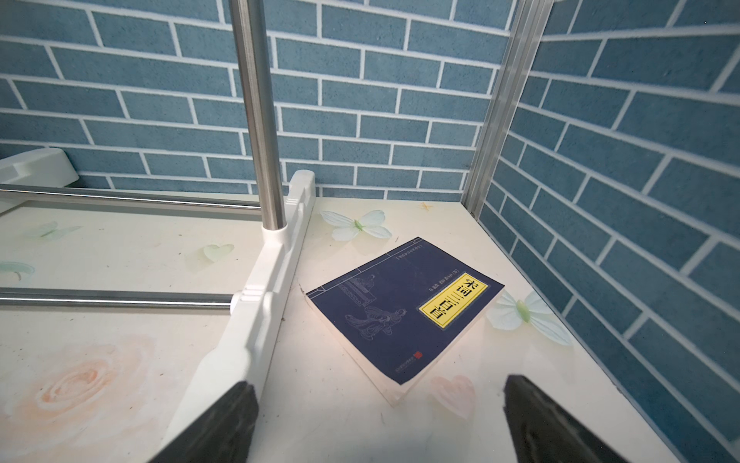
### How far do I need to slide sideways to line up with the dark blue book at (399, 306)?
Around 25 mm to the right.

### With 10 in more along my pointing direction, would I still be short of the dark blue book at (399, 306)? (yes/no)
no

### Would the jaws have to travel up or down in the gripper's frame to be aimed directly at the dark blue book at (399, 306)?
It's down.

